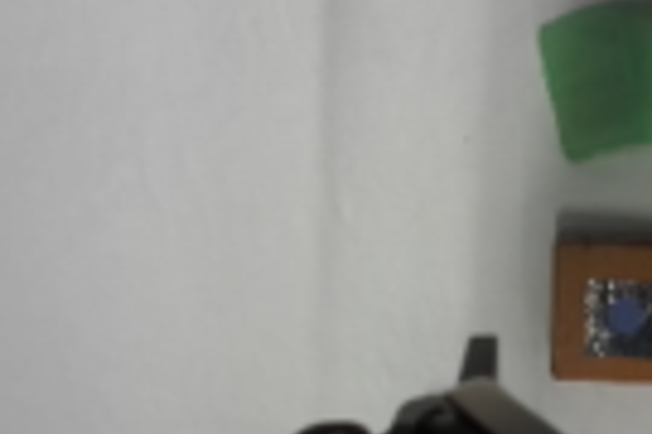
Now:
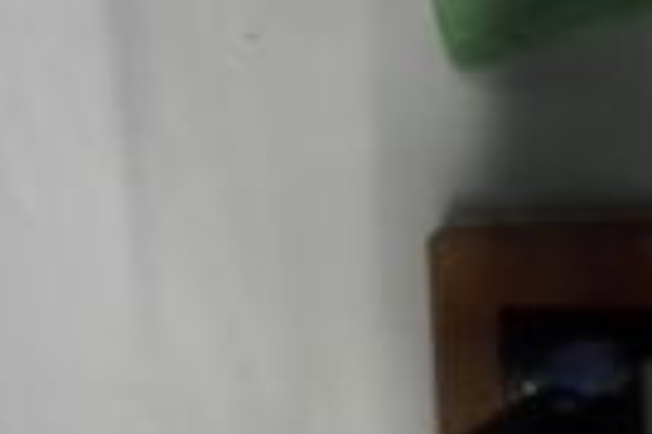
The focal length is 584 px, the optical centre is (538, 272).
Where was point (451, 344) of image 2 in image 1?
[562, 295]
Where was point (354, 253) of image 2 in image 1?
[508, 250]
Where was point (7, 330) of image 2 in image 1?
[329, 280]
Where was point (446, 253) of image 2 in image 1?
[562, 252]
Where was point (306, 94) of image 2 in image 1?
[493, 170]
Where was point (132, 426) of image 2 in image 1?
[384, 334]
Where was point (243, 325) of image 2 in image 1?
[448, 284]
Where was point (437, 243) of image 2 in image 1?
[559, 247]
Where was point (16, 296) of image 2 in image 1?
[336, 263]
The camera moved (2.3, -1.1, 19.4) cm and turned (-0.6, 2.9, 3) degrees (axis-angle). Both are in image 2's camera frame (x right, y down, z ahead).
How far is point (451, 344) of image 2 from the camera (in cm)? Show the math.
Match in image 1: (562, 295)
Lens distortion: small
Without the rotation = (562, 295) rotated by (0.6, -2.9, -3) degrees = (533, 288)
Parallax in x = 533 − 451 = 82 px
Pixels from centre = 533 − 538 = -5 px
Depth = (focal length × move right − pixels from centre × move ahead) / parallax = (584 × 2.3 − (-5) × 19.4) / 82 = (1343.2 − (-97)) / 82 = 1440.2 / 82 = 17.6 cm
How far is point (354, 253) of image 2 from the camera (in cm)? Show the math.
Match in image 1: (508, 250)
Lens distortion: small
Without the rotation = (508, 250) rotated by (0.6, -2.9, -3) degrees = (477, 246)
Parallax in x = 477 − 354 = 123 px
Pixels from centre = 477 − 538 = -61 px
Depth = (focal length × move right − pixels from centre × move ahead) / parallax = (584 × 2.3 − (-61) × 19.4) / 123 = (1343.2 − (-1183.4)) / 123 = 2526.6 / 123 = 20.5 cm
